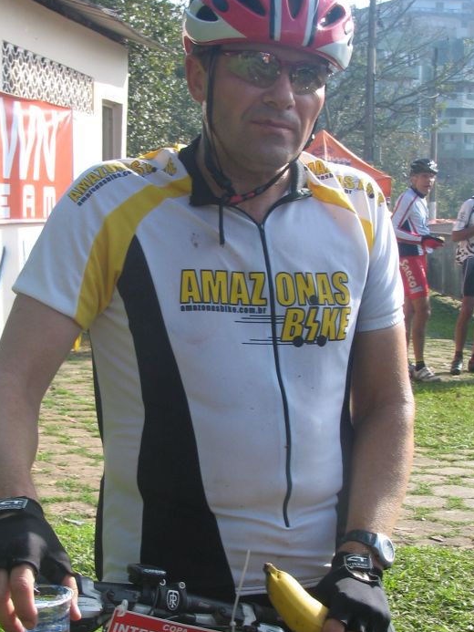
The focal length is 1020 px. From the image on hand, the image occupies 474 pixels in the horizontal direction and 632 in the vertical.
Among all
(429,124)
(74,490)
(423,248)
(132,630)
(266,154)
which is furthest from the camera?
(429,124)

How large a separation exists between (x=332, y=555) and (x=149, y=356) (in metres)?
0.62

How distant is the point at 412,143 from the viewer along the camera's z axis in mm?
49259

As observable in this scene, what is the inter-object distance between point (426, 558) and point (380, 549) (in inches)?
131

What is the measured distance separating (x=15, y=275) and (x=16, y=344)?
8.87 meters

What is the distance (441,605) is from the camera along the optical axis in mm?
4666

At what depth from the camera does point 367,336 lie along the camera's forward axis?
7.81 ft

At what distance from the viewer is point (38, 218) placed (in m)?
11.3

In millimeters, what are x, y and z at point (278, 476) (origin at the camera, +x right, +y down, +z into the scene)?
(87, 338, 2144)

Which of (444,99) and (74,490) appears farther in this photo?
(444,99)

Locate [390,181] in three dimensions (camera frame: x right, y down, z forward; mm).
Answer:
(2376, -2085, 15864)

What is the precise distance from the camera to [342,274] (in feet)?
7.57

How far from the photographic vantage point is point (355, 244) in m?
2.34

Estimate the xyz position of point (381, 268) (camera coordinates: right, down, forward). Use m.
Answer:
(0.34, -0.11, 2.40)

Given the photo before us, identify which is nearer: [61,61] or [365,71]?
[61,61]

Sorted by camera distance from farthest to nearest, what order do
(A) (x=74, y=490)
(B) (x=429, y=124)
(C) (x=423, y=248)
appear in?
(B) (x=429, y=124), (C) (x=423, y=248), (A) (x=74, y=490)

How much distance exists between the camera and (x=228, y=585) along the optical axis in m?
2.15

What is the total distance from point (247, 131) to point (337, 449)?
0.73 meters

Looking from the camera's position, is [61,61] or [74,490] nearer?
[74,490]

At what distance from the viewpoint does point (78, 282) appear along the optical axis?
2.07 m

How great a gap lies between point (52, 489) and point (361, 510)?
445cm

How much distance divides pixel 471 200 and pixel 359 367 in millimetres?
9312

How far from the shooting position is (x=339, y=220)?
2.35 meters
